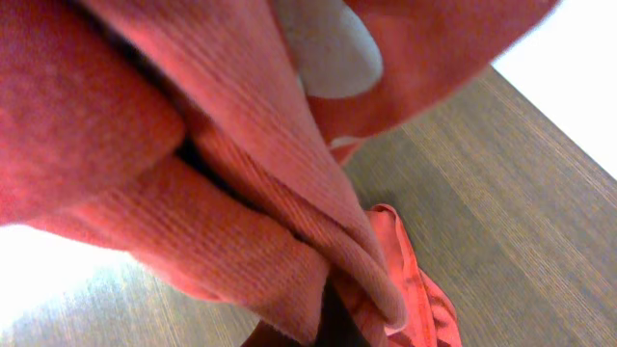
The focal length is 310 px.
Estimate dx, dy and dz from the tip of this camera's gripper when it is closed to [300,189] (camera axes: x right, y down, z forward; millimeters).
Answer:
(-1, -31, -31)

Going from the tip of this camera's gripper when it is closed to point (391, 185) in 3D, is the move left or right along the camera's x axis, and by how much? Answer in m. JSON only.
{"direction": "right", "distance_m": 0.098}

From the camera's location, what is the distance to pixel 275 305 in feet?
0.201

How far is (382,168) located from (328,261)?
0.998 ft

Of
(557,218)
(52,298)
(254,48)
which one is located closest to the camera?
(254,48)

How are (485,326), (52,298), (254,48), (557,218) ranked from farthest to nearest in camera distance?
1. (52,298)
2. (557,218)
3. (485,326)
4. (254,48)

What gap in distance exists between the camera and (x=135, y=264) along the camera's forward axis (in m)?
0.352

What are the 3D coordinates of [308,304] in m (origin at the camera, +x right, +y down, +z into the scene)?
(0.001, 0.027, 0.065)

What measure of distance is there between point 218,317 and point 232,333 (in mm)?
22

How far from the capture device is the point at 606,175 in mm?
335

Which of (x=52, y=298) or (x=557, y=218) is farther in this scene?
(x=52, y=298)

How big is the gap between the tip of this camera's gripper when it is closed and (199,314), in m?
0.280

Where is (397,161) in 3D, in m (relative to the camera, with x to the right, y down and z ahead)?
(0.108, -0.013, 0.368)

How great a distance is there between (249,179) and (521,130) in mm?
407

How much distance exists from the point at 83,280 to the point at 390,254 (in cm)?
34.2

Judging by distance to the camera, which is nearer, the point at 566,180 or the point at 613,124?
the point at 613,124

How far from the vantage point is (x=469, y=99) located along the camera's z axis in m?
0.389

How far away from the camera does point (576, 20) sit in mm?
289

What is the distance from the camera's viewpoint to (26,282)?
358 millimetres

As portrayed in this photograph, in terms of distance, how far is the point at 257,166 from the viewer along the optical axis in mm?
61

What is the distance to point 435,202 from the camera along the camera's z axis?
34.4cm

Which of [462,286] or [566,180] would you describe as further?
[566,180]

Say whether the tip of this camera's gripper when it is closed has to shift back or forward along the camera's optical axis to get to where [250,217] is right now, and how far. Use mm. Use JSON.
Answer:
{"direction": "back", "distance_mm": 33}

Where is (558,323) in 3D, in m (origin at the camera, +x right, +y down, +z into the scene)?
(0.236, 0.140, 0.289)

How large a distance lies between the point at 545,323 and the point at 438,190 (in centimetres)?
15.5

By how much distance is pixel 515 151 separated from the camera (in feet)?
1.169

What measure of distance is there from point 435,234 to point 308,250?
300 mm
